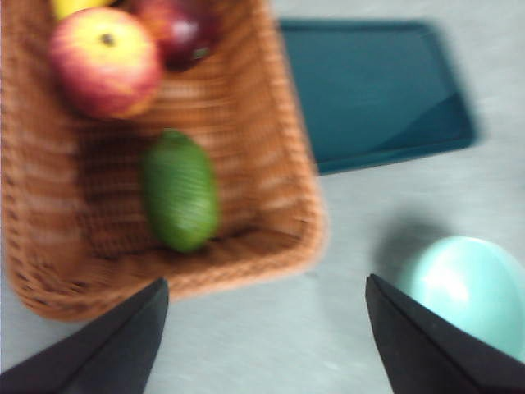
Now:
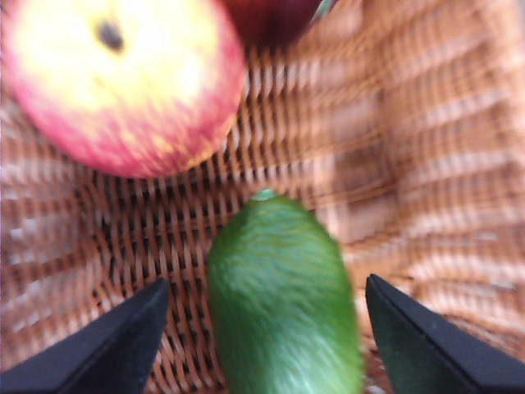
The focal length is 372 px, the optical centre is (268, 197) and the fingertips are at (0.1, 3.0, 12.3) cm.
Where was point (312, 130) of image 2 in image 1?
[196, 117]
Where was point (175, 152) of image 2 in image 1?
[127, 96]
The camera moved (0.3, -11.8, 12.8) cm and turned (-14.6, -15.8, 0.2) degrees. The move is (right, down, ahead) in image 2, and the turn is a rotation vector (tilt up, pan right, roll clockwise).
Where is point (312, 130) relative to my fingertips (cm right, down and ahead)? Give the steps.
Match in image 1: (196, 117)
Lens distortion: small
Corrected for the turn = (196, 117) rotated by (14.6, 15.8, -0.2) degrees = (298, 11)
Disparity in y = 11 - 130 = -119 px
Pixels from centre = 11 - 197 = -186 px
Depth = (focal length × move down - pixels from centre × move ahead) / disparity = (372 × (-11.8) - (-186) × 12.8) / (-119) = (-4389.6 - (-2380.8)) / (-119) = -2008.8 / (-119) = 16.9 cm
Right of the camera = (x - centre x) × depth / focal length = (312 - 268) × 16.9 / 372 = 2.0 cm
Down from the camera = (y - centre y) × depth / focal length = (130 - 197) × 16.9 / 372 = -3.0 cm
From the fingertips = (right, down, depth) - fingertips = (2.0, -3.0, 16.9) - (0.1, 3.0, 12.3) = (1.9, -6.0, 4.6) cm
If I closed now, would that point be between the fingertips? no
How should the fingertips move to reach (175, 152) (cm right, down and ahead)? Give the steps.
Match in image 1: (127, 96)
Lens distortion: small
Corrected for the turn = (127, 96) rotated by (14.6, 15.8, -0.2) degrees = (227, -5)
Disparity in y = -5 - 152 = -157 px
Pixels from centre = -5 - 197 = -202 px
Depth = (focal length × move down - pixels from centre × move ahead) / disparity = (372 × (-11.8) - (-202) × 12.8) / (-157) = (-4389.6 - (-2585.6)) / (-157) = -1804 / (-157) = 11.5 cm
Right of the camera = (x - centre x) × depth / focal length = (175 - 268) × 11.5 / 372 = -2.9 cm
Down from the camera = (y - centre y) × depth / focal length = (152 - 197) × 11.5 / 372 = -1.4 cm
From the fingertips = (right, down, depth) - fingertips = (-2.9, -1.4, 11.5) - (0.1, 3.0, 12.3) = (-3.0, -4.4, -0.8) cm
If I closed now, would that point be between the fingertips? no
